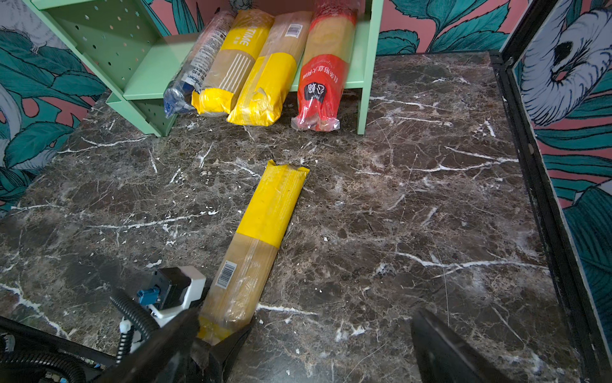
Operator: Determine whether the gripper is lined up with the yellow-ended pack near (x=258, y=109) to a tolerance of 4.8 centimetres. Write 1 for yes and 0 for no.
Robot: 0
Operator: Where's the red-ended spaghetti pack near (x=324, y=73) relative to the claw, left or right? Tell me briefly.
Robot: Right, I think.
Operator: Which way, and how far, should the hand shift sideways to be centered on the white printed label near (x=228, y=269)? Tell me briefly.
Robot: Approximately 11.9 centimetres left.
Operator: State the up/down offset of the red-ended spaghetti pack near (x=324, y=73) from the gripper's pointing line in the gripper's frame. Tell me briefly.
Robot: Offset is 9.7 centimetres up.
